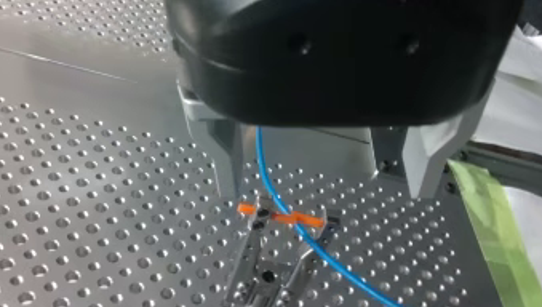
### How far does the surface at x=67, y=232 lie from the point of view of this shot, in millimeters? Just the number.
338

### Which sits in front relative to the camera, the surface at x=330, y=138 or the surface at x=71, y=261?
surface at x=71, y=261

### am i right that the surface at x=208, y=223 is further from camera than the surface at x=512, y=205
True or false?
False

### Are the camera and the surface at x=135, y=171 separated by more than 200 mm? True or false?
True

### What distance separates the surface at x=135, y=171 from the surface at x=67, y=232, in millimeters? Just the number.
75

